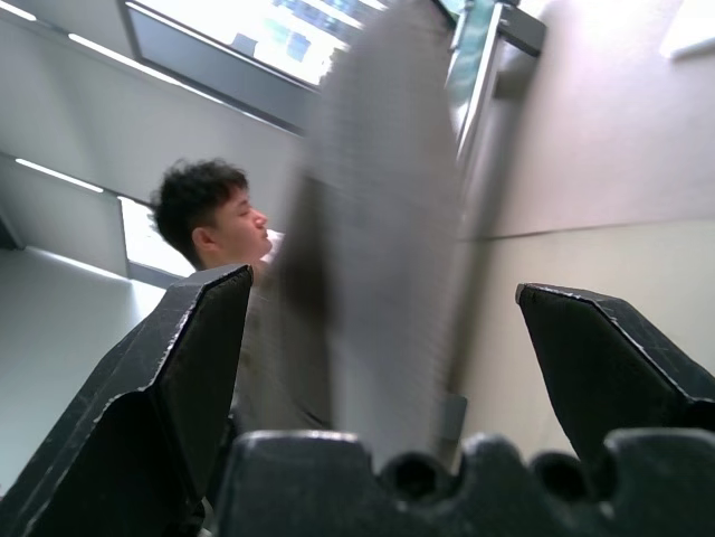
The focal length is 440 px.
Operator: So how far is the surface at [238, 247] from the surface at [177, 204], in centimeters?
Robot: 12.3 centimeters
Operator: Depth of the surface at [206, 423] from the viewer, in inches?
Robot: 2.8 inches
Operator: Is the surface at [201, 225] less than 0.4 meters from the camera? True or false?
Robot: false
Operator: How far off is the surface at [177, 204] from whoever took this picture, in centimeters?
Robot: 73.7 centimeters
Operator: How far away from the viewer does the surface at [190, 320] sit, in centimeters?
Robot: 6.8 centimeters
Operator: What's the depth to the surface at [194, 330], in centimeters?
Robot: 6.8 centimeters
